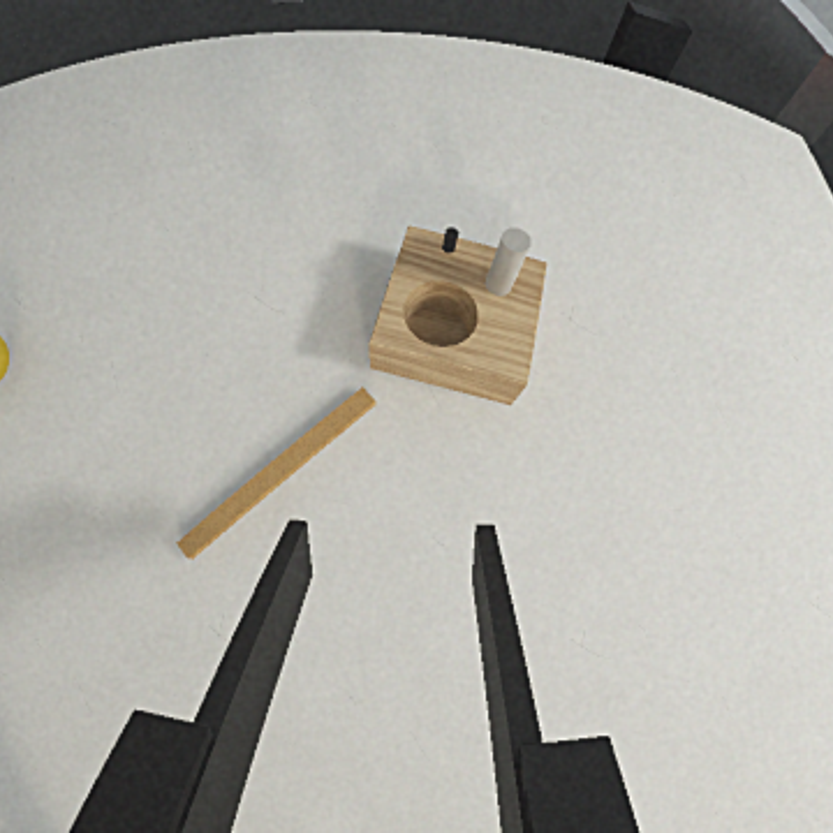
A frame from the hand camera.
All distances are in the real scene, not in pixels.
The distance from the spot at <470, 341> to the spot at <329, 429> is 86 mm.
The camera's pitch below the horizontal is 73°.
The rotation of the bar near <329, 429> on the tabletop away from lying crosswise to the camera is 42°.
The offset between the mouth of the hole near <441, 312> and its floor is 29 mm.
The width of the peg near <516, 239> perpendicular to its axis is 15 mm.
